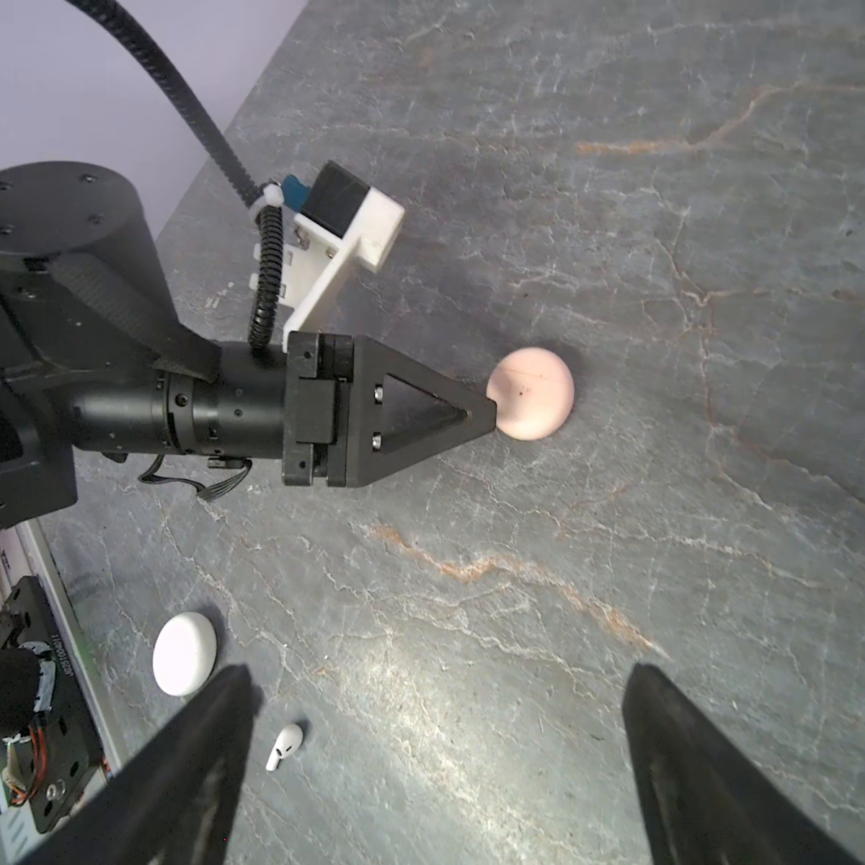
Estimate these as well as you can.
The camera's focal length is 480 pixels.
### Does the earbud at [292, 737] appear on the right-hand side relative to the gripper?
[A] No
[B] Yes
A

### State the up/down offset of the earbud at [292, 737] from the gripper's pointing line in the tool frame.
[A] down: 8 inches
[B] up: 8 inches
A

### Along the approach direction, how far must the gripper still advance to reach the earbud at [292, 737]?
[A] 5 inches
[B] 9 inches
A

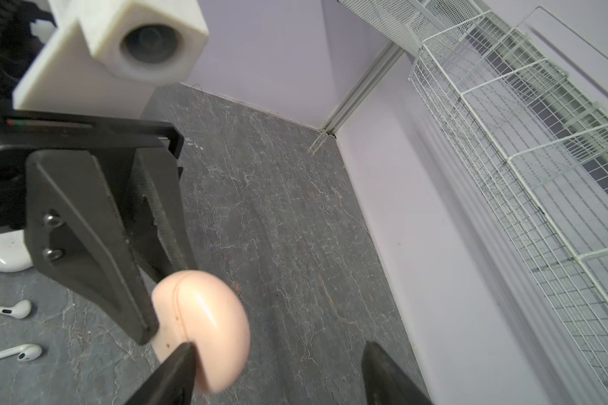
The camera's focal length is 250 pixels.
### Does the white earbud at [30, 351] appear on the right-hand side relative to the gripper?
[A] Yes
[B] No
B

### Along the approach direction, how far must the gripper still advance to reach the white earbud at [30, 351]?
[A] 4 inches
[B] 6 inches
A

